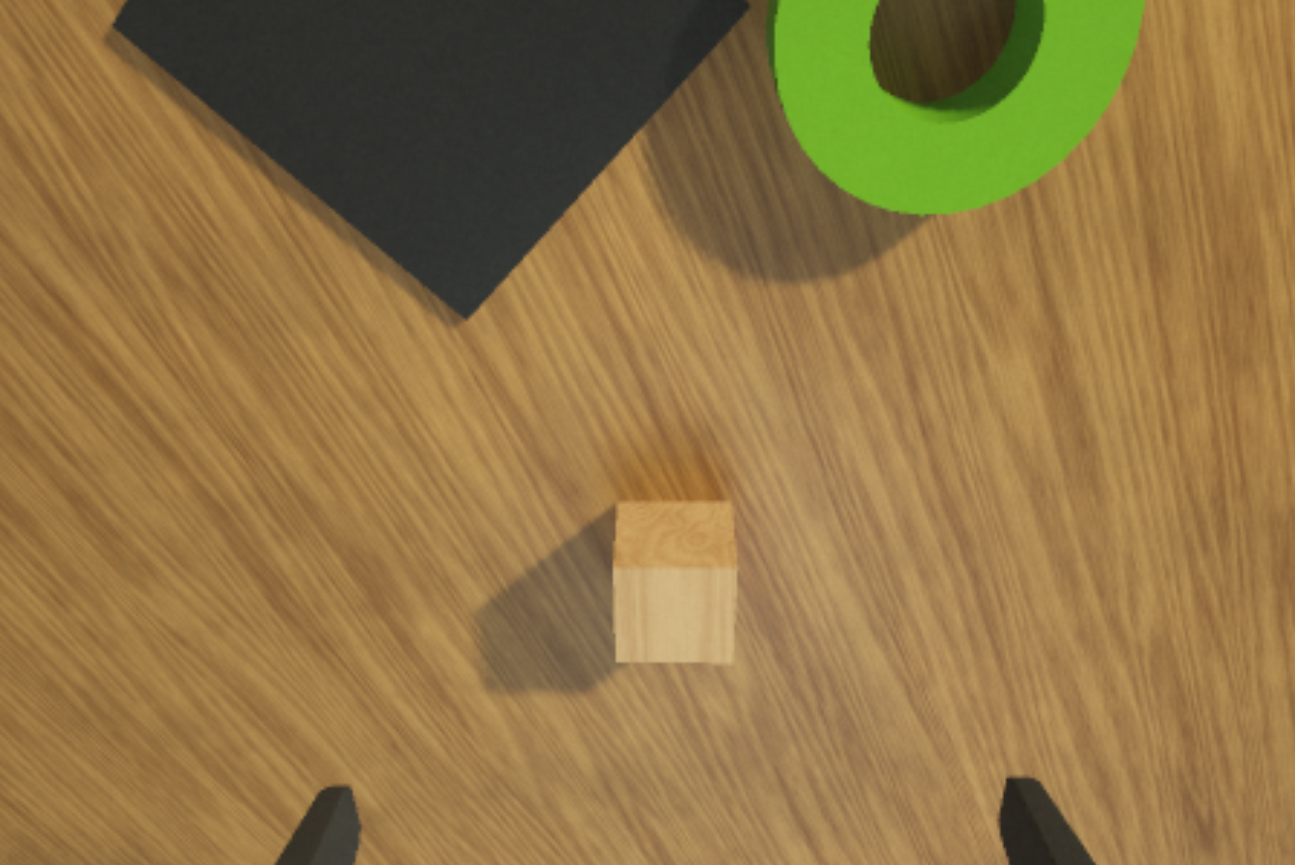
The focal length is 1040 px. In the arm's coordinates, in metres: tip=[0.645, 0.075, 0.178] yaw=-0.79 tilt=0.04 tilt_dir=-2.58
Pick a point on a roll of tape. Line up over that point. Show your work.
Roll of tape: at (1039, 59)
Going straight down, the gripper lands at: (670, 244)
Offset right in the image ≈ 0.070 m
Offset up in the image ≈ 0.039 m
Image right, in the arm's axes = (cos(yaw), sin(yaw)) = (cos(-0.79), sin(-0.79)) = (0.704, -0.710)
Image up, in the arm's axes = (-sin(yaw), cos(yaw)) = (0.710, 0.704)
Move = offset right * image right + offset up * image up = 0.070 * (0.704, -0.710) + 0.039 * (0.710, 0.704) = (0.077, -0.022) m
Target = tip + move = (0.645, 0.075) + (0.077, -0.022) = (0.722, 0.053) m
Length of the move = sqrt(0.077^2 + (-0.022)^2) = 0.080 m
Already lined up (within 0.02 m)? 0.080 >= 0.02, so no
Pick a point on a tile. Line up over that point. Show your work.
Tile: at (432, 33)
Going straight down, the gripper lands at: (670, 244)
Offset right in the image ≈ -0.048 m
Offset up in the image ≈ 0.046 m
Image right, in the arm's axes = (cos(yaw), sin(yaw)) = (cos(-0.79), sin(-0.79)) = (0.704, -0.710)
Image up, in the arm's axes = (-sin(yaw), cos(yaw)) = (0.710, 0.704)
Move = offset right * image right + offset up * image up = -0.048 * (0.704, -0.710) + 0.046 * (0.710, 0.704) = (-0.001, 0.066) m
Target = tip + move = (0.645, 0.075) + (-0.001, 0.066) = (0.644, 0.141) m
Length of the move = sqrt((-0.001)^2 + 0.066^2) = 0.066 m
Already lined up (within 0.02 m)? 0.066 >= 0.02, so no
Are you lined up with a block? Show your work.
Block: at (674, 582)
Going straight down, the gripper lands at: (670, 244)
Offset right in the image ≈ 0.000 m
Offset up in the image ≈ -0.074 m
Image right, in the arm's axes = (cos(yaw), sin(yaw)) = (cos(-0.79), sin(-0.79)) = (0.704, -0.710)
Image up, in the arm's axes = (-sin(yaw), cos(yaw)) = (0.710, 0.704)
Move = offset right * image right + offset up * image up = 0.000 * (0.704, -0.710) + (-0.074) * (0.710, 0.704) = (-0.053, -0.052) m
Target = tip + move = (0.645, 0.075) + (-0.053, -0.052) = (0.592, 0.023) m
Length of the move = sqrt((-0.053)^2 + (-0.052)^2) = 0.074 m
Lined up (within 0.02 m)? 0.074 >= 0.02, so no
